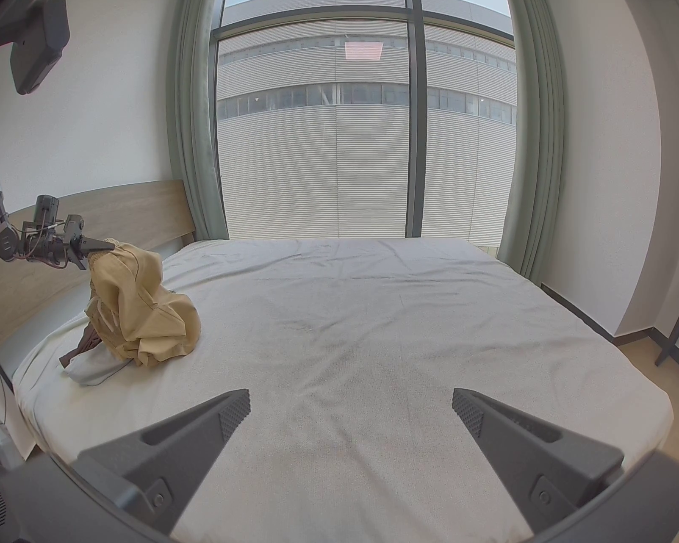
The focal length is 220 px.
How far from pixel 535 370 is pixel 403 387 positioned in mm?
304

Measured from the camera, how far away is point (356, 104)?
1271 millimetres

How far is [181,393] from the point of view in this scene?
0.351 m

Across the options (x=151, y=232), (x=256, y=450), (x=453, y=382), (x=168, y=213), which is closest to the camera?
(x=256, y=450)

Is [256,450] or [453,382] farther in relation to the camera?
[453,382]

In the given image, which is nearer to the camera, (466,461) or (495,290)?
(466,461)

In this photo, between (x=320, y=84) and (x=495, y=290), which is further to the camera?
(x=320, y=84)

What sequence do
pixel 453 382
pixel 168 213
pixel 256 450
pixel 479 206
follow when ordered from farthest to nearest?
pixel 479 206 → pixel 168 213 → pixel 453 382 → pixel 256 450

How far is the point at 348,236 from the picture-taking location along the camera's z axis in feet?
5.184

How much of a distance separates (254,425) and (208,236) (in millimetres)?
1534

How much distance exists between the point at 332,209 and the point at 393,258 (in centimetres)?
70.0

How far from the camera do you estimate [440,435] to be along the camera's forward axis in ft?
0.866

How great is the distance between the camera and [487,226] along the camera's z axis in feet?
4.514

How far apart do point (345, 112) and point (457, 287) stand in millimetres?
1317

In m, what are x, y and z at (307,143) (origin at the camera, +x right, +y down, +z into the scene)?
(-0.224, -0.870, 1.377)

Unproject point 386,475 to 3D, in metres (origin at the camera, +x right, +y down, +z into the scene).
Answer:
(0.061, 0.275, 0.222)

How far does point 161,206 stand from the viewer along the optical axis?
1156 mm

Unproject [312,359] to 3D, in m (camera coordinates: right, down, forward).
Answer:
(-0.059, 0.187, 0.446)

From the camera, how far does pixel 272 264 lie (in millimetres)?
980

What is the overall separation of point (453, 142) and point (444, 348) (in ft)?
4.524

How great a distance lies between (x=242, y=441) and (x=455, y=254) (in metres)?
1.165

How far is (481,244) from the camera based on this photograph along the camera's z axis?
142.7 cm

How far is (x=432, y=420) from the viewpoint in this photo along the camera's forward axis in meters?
0.292
